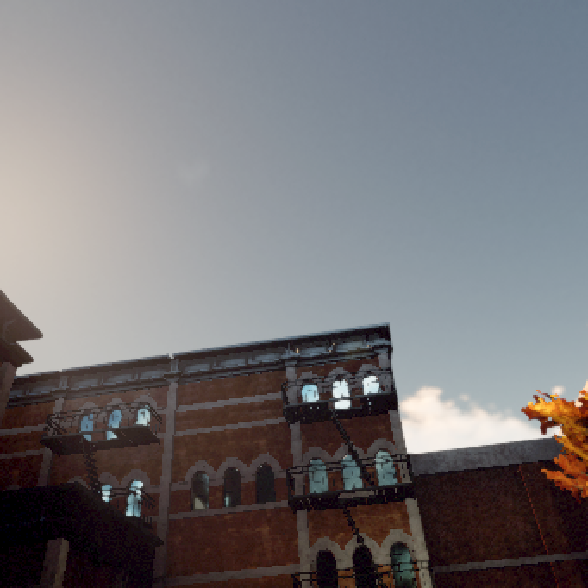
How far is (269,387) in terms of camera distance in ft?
59.2

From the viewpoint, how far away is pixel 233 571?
49.2 feet

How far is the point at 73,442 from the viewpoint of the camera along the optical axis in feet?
55.9

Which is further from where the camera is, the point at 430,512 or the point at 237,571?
the point at 430,512

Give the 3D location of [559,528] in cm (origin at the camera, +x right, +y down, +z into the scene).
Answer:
(772, 684, 1644)

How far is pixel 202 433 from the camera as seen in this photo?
17.4 meters

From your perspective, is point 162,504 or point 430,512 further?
point 430,512

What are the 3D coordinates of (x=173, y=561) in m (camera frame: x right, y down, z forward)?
(-3.33, 7.35, 15.38)

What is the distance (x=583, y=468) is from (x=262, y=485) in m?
8.81

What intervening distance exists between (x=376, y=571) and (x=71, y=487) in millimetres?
7211

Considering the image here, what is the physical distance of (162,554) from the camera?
1538cm

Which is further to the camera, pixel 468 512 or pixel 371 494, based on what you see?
pixel 468 512

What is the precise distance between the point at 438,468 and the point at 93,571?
10.6 metres

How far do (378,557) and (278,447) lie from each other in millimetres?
4096

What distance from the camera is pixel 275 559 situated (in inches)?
590

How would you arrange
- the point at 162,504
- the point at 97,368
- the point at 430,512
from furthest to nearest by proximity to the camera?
the point at 97,368, the point at 430,512, the point at 162,504

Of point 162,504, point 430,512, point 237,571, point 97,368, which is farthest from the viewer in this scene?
point 97,368

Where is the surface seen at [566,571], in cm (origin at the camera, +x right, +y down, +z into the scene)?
(759, 776, 1580)

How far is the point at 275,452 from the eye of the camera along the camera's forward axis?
1672 centimetres

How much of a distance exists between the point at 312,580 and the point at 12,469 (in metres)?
10.5

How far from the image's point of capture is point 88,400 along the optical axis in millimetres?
18819

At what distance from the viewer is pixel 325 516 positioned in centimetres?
1544

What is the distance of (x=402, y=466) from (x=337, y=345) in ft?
16.5
